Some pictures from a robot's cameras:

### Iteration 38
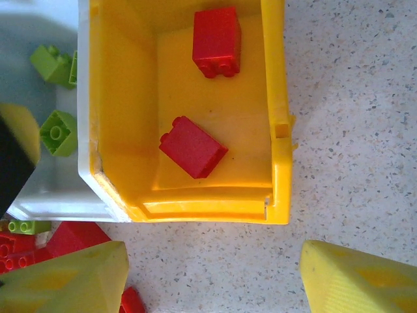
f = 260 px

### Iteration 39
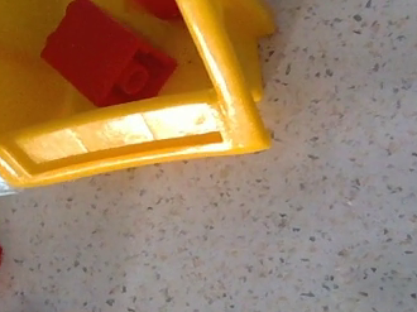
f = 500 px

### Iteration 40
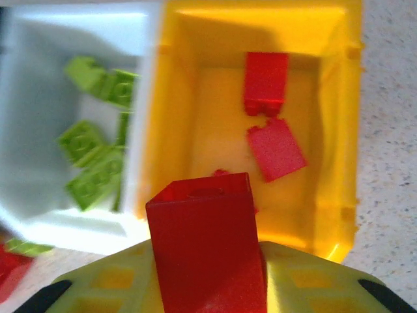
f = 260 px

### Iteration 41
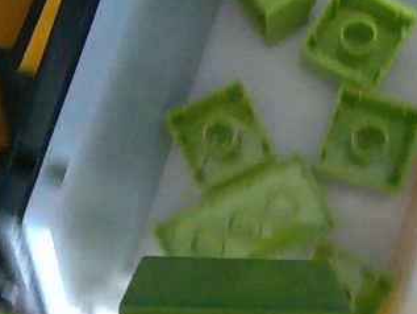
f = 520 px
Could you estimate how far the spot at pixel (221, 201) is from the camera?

19.5 centimeters.

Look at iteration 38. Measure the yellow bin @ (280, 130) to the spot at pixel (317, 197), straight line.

9.0 centimeters.

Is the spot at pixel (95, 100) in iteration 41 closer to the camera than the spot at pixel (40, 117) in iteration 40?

Yep.

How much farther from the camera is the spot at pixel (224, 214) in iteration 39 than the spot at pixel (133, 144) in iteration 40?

5.8 centimeters.

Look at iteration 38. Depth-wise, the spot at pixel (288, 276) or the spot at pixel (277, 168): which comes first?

The spot at pixel (277, 168).

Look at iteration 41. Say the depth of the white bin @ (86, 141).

14.3 centimeters.

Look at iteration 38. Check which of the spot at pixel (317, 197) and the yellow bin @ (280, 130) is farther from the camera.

The spot at pixel (317, 197).

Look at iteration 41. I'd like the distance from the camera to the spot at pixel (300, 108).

20.9 centimeters.

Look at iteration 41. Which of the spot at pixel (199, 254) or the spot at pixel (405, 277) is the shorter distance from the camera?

The spot at pixel (405, 277).

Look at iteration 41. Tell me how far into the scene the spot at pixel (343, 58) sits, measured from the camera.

19.4 centimeters.

